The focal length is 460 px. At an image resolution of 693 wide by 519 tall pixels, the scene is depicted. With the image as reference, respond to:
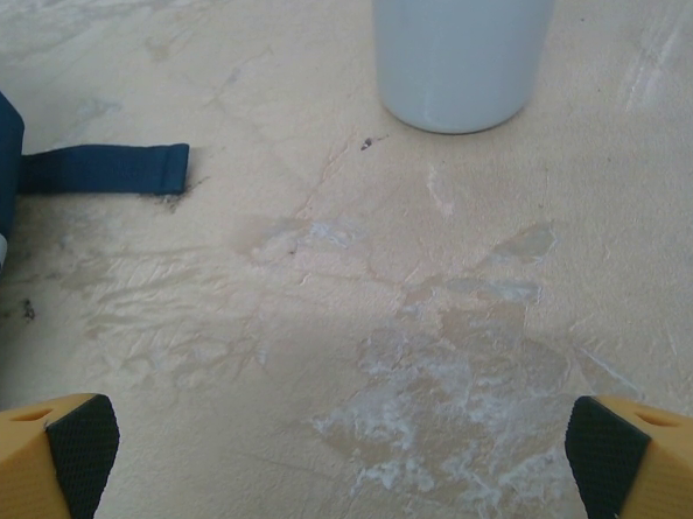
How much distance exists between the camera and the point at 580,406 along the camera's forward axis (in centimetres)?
9.1

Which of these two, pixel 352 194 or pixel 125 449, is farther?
pixel 352 194

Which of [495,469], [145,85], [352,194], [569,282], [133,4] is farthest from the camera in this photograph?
[133,4]

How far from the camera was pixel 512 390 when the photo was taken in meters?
0.147

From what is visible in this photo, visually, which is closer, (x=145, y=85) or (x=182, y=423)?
(x=182, y=423)

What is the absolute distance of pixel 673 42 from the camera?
239 millimetres

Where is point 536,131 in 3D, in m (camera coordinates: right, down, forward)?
(0.087, -0.059, 0.212)

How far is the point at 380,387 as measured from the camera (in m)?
0.151

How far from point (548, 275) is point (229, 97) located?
0.189 meters

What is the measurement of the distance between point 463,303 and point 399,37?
11.1 centimetres

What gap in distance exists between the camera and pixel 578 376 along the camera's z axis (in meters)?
0.147

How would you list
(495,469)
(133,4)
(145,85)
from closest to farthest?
(495,469) → (145,85) → (133,4)

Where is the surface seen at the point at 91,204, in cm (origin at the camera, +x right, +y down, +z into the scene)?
(-12.2, -2.6, 21.5)

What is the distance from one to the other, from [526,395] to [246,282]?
0.352 ft

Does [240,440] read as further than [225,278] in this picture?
No

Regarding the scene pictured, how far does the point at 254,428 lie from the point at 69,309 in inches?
3.74

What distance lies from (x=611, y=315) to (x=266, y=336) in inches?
4.71

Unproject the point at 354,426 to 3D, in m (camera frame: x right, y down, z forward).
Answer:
(0.002, 0.052, 0.145)

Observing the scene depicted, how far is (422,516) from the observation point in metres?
0.129

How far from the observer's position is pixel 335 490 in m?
0.135

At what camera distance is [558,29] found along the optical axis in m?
0.257

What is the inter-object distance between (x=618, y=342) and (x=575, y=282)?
0.080 feet

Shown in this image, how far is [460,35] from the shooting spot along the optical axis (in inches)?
6.74
